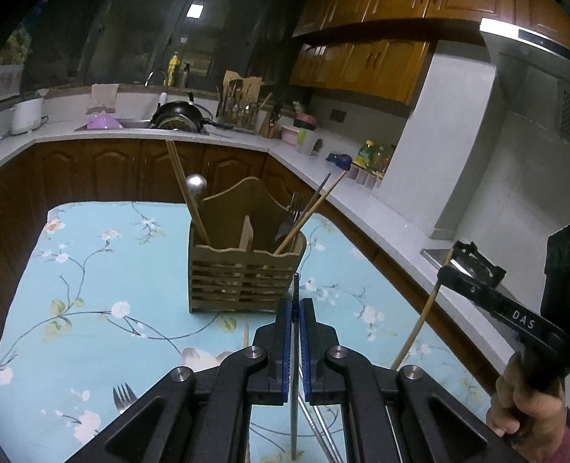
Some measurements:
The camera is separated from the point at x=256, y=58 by 162.1 cm.
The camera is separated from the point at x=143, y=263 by 36.1 cm.
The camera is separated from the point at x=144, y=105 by 128.8 cm.
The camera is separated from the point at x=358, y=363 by 6.7 cm.
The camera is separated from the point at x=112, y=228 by 41.0 cm.
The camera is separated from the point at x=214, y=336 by 29.1 cm.
